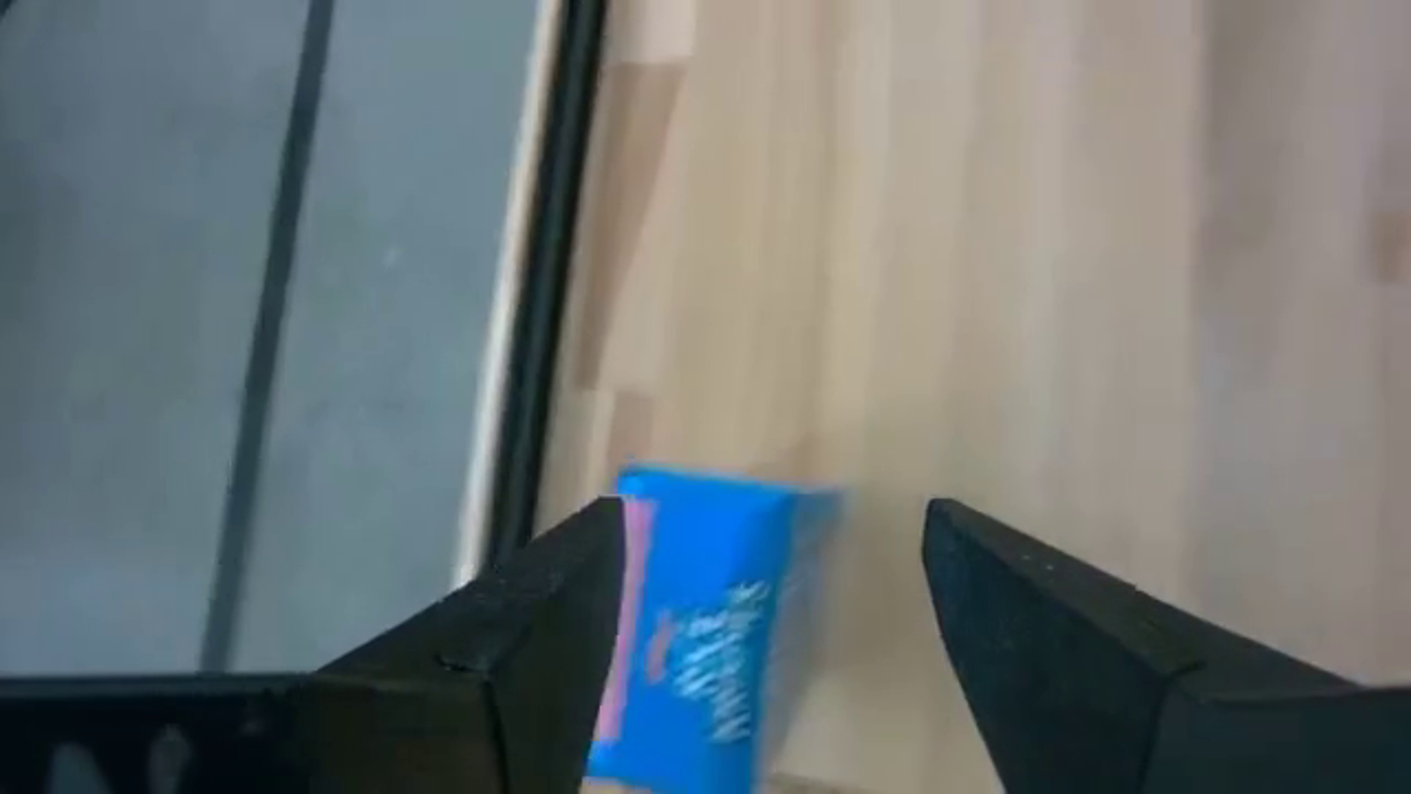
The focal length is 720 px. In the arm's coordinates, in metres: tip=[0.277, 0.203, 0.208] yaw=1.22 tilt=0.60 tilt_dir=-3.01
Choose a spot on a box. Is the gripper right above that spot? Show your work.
Box: at (706, 629)
Going straight down, the gripper lands at: (875, 528)
Gap right in the image ≈ -0.023 m
Gap up in the image ≈ -0.021 m
Image right, in the arm's axes = (cos(yaw), sin(yaw)) = (cos(1.22), sin(1.22)) = (0.344, 0.939)
Image up, in the arm's axes = (-sin(yaw), cos(yaw)) = (-0.939, 0.344)
Move = gap right × image right + gap up × image up = -0.023 × (0.344, 0.939) + (-0.021) × (-0.939, 0.344) = (0.012, -0.029) m
Goal = tip + move = (0.277, 0.203) + (0.012, -0.029) = (0.289, 0.174) m
Length of the move = √(0.012² + (-0.029)²) = 0.031 m
Lined up (within 0.02 m)? 0.031 ≥ 0.02, so no
